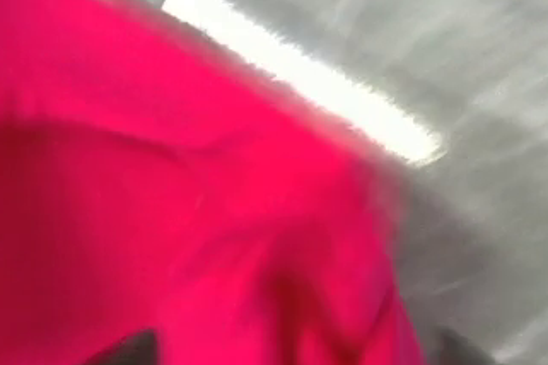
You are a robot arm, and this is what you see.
Q: From this vantage point, how far off is the pink cloth seen at (14, 178)? Answer in centimeters.
A: 27.7 cm
Q: Can you confirm the pink cloth seen at (14, 178) lies to the right of the end effector? (yes/no)
A: no
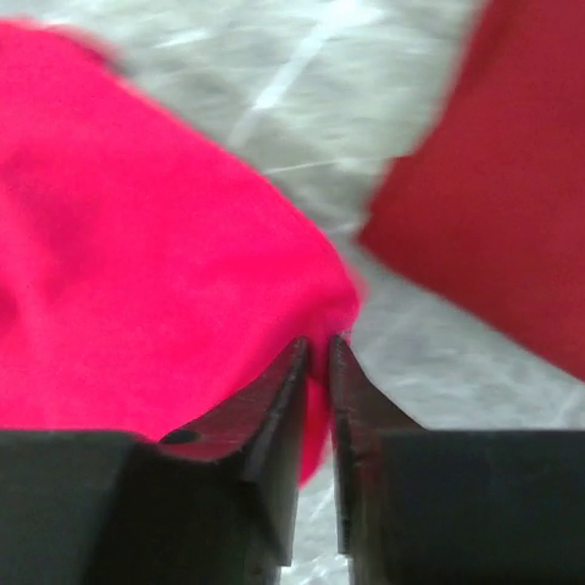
Q: From this vantage point, how far off is the cloth seen at (551, 207)? Answer in centimeters.
A: 20.6 cm
Q: Can you confirm the cloth seen at (551, 207) lies to the right of the end effector? (yes/no)
A: yes
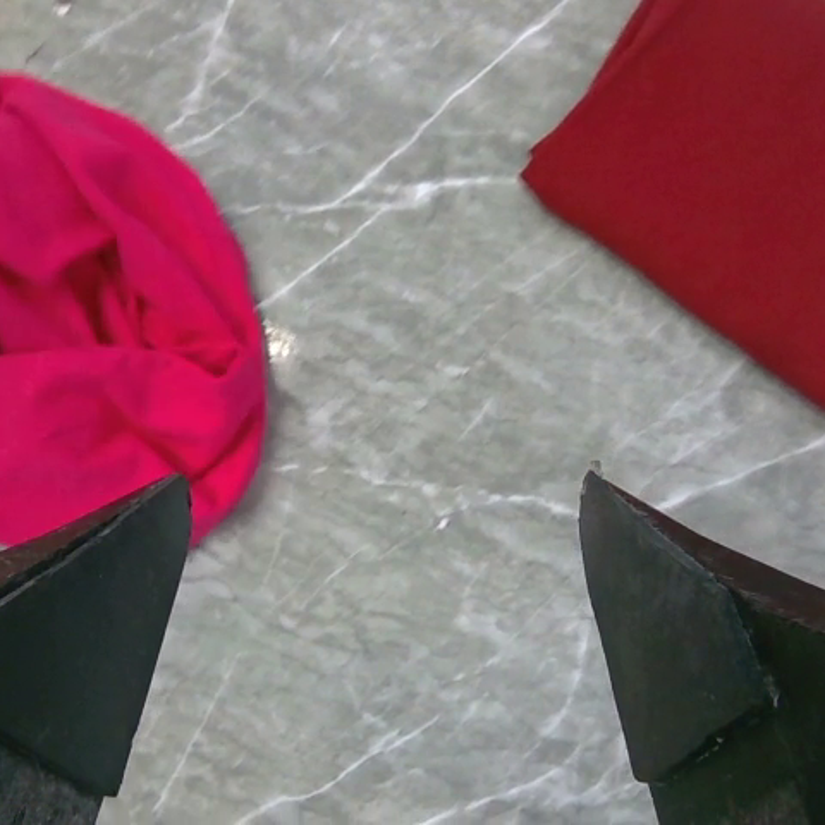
Q: From this vantage point, how far off is the cloth seen at (54, 330)? Answer in centimeters.
A: 30.5 cm
Q: Can you confirm the cloth seen at (54, 330) lies to the right of the end effector? (yes/no)
A: no
